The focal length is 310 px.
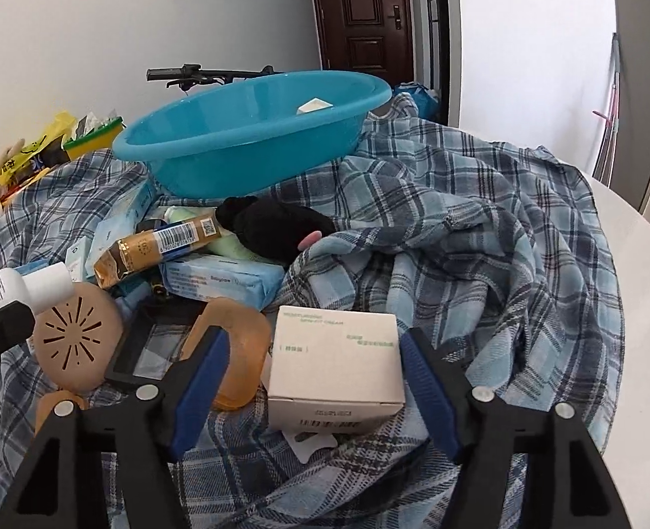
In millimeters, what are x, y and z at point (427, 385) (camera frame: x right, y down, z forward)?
(32, 37, 87)

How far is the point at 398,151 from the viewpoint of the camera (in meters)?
0.337

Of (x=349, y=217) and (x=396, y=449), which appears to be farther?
(x=349, y=217)

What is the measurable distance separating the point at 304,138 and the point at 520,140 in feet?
5.276

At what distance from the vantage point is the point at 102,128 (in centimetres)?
45.1

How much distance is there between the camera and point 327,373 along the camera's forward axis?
0.363 ft

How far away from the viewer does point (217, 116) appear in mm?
448

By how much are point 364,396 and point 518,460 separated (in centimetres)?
9.9

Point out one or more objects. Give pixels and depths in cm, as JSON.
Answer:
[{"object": "small off-white cardboard box", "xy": [335, 362], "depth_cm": 11.4}, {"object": "amber translucent soap case", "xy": [237, 347], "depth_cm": 15.2}, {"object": "tan round slotted lid", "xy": [76, 342], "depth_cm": 15.7}, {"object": "blue-and-white plaid cloth", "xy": [488, 267], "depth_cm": 18.1}, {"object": "turquoise plastic basin", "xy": [252, 136], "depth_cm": 20.9}]

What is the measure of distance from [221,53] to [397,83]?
9.500ft

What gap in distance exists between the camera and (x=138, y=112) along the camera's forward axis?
0.918m

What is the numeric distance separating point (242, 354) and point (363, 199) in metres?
0.154

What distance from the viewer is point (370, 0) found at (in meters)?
2.750

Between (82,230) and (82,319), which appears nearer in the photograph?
(82,319)

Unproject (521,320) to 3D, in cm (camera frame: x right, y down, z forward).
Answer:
(9.6, 2.8, 12.7)

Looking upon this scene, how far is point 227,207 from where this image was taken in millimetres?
228

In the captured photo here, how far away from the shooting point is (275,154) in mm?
250
